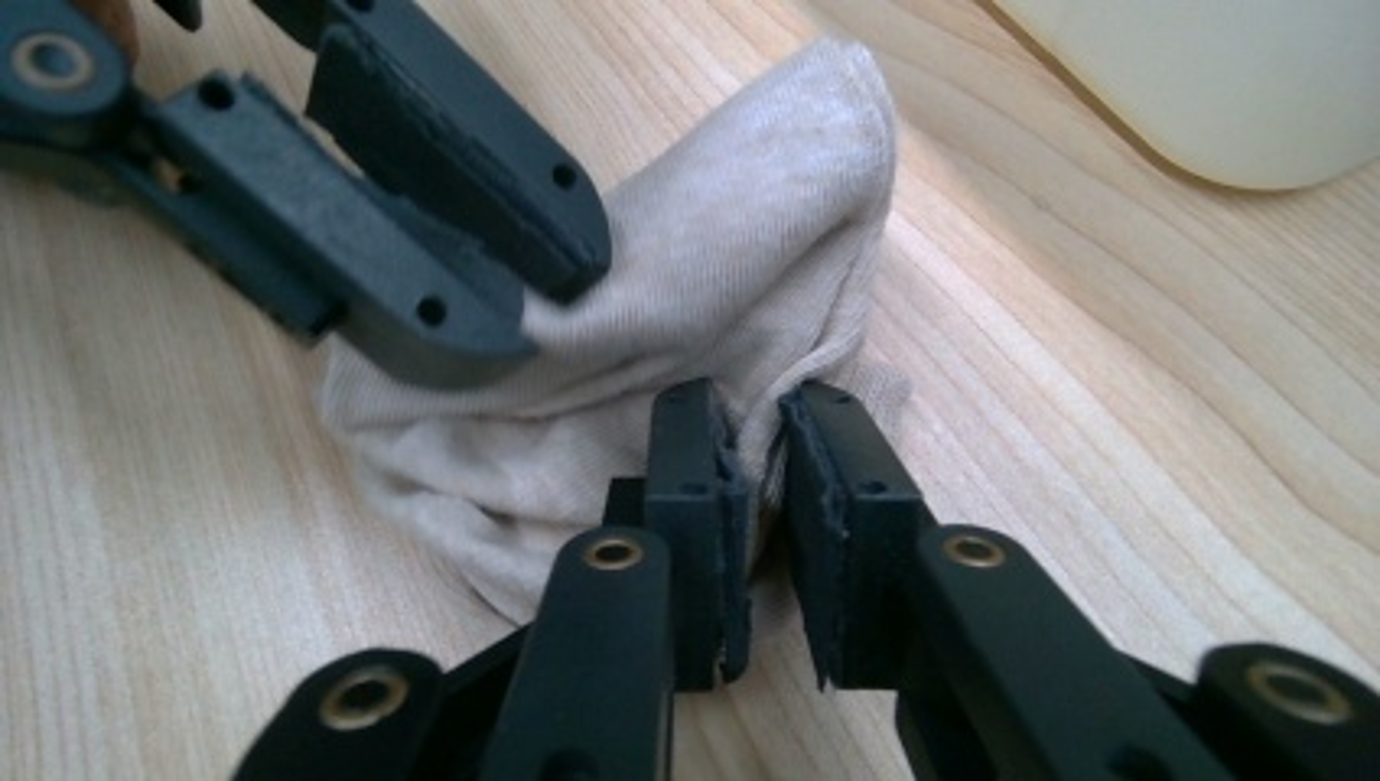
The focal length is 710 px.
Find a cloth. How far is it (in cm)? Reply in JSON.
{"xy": [733, 245], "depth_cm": 8.1}
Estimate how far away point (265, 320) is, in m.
0.131
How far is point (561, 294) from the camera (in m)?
0.090
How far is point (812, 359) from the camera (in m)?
0.094
